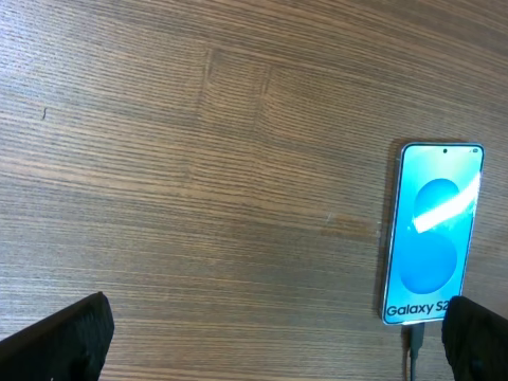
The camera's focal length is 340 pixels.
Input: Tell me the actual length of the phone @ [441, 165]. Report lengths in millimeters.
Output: 145
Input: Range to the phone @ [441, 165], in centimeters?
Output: 25.1
